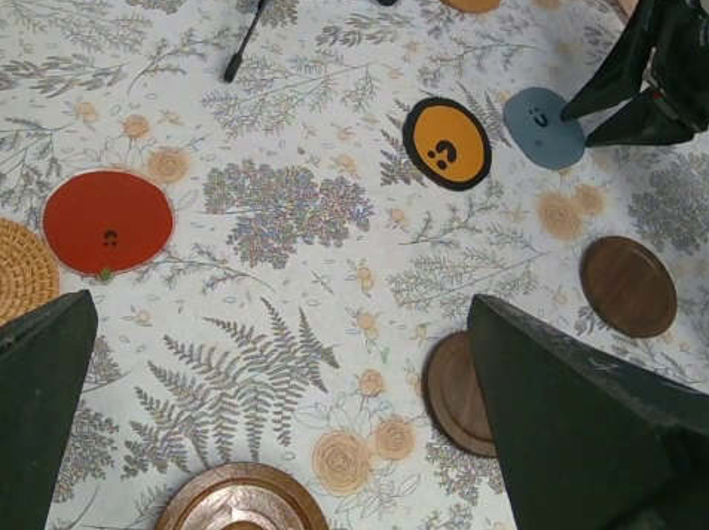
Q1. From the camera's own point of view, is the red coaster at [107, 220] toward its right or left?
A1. Left

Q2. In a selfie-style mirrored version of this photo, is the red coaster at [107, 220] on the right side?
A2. Yes

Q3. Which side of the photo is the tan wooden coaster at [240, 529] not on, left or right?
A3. Right

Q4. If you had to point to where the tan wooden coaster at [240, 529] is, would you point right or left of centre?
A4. Left

